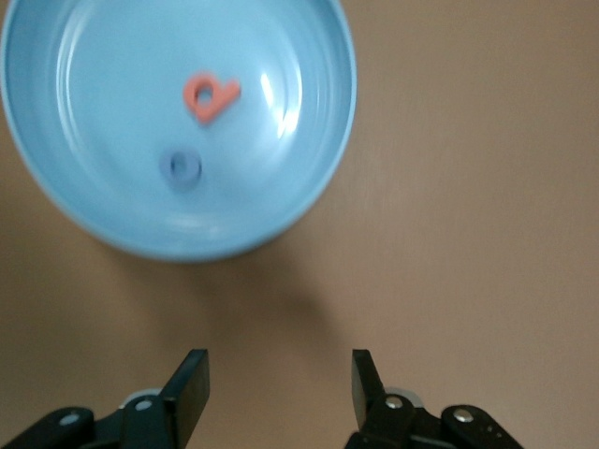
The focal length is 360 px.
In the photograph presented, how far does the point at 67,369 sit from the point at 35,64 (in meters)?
0.194

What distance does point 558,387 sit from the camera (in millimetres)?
255

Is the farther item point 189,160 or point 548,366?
point 548,366

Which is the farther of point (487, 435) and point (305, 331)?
point (305, 331)

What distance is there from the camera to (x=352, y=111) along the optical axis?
0.206 meters

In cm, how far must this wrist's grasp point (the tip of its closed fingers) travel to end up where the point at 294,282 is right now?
8.2

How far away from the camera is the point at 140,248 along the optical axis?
20.9 centimetres

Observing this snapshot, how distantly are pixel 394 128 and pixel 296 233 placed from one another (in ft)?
0.305

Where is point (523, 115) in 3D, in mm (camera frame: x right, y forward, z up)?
(145, 235, 74)

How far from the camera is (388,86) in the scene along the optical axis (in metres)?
0.231

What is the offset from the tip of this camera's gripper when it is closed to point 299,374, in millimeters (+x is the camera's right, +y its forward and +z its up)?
(8, 84, -38)

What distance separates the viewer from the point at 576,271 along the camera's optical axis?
247mm

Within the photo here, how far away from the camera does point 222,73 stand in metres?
0.222

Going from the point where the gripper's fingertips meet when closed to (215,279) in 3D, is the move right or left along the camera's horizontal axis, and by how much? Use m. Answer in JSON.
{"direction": "left", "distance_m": 0.047}

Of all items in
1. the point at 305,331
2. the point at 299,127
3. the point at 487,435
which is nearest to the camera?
the point at 487,435

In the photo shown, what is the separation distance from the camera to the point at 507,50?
230mm

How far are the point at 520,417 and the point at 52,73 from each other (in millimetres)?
381

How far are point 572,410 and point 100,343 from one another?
0.333 meters

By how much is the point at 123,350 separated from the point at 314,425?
5.56 inches

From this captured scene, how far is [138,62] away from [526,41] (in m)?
0.245

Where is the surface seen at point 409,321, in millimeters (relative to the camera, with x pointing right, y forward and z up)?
(73, 247, -63)

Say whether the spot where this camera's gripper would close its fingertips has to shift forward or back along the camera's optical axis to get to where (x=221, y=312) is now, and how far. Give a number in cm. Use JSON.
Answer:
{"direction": "forward", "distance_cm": 7.9}

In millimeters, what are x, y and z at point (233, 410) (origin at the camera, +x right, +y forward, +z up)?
(-48, 250, -126)

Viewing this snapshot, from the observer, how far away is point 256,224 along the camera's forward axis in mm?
215

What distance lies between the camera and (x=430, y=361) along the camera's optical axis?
0.250 metres

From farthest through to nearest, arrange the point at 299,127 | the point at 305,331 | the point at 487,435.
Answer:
the point at 305,331
the point at 299,127
the point at 487,435
